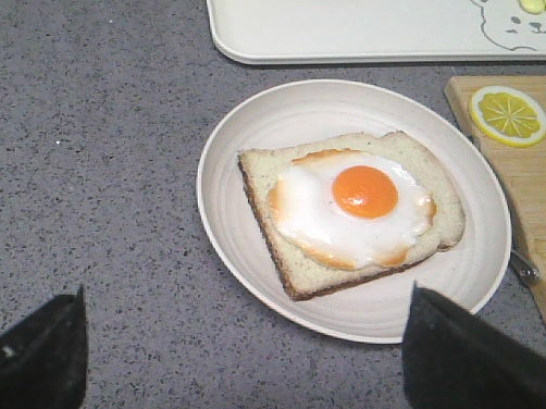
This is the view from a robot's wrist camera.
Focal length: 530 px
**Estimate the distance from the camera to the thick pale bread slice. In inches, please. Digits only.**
12.2

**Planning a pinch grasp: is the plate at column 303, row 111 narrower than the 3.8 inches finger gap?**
No.

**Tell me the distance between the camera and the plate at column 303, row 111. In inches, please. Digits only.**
15.6

